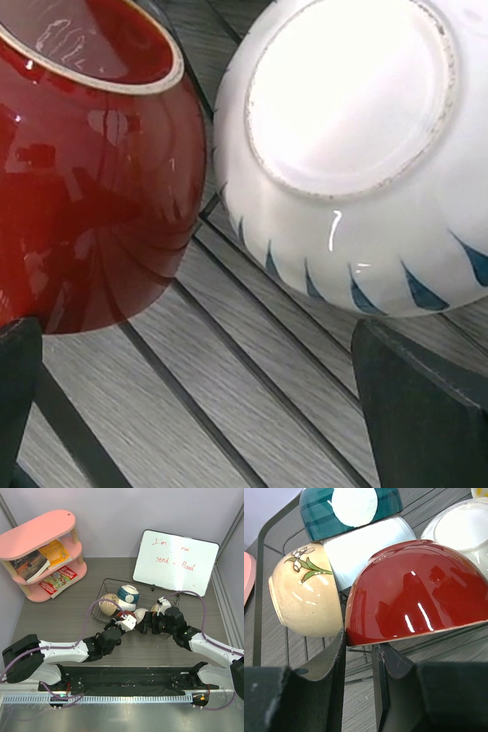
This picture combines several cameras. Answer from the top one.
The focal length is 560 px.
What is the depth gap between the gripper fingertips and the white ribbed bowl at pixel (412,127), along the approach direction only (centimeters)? 2.4 centimeters
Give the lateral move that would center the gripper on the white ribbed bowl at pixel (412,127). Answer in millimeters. 51 millimeters to the right
